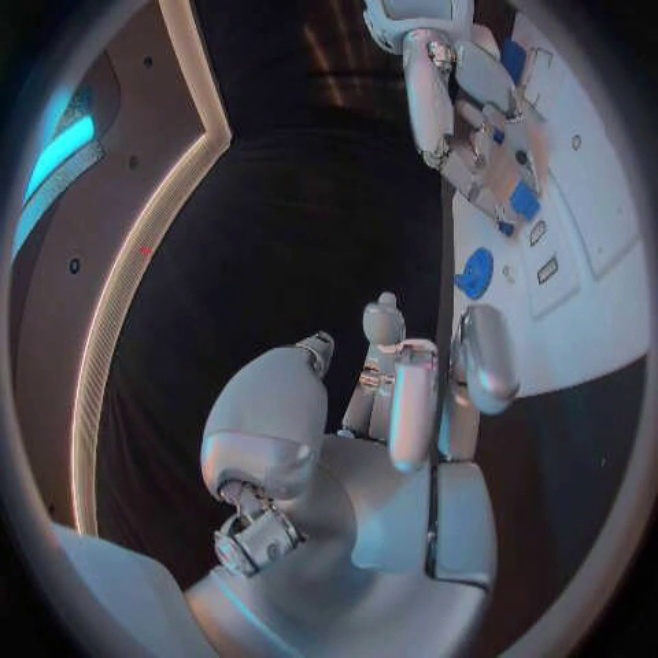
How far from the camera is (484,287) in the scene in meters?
0.184

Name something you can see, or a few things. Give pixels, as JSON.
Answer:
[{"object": "board", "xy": [603, 315]}]
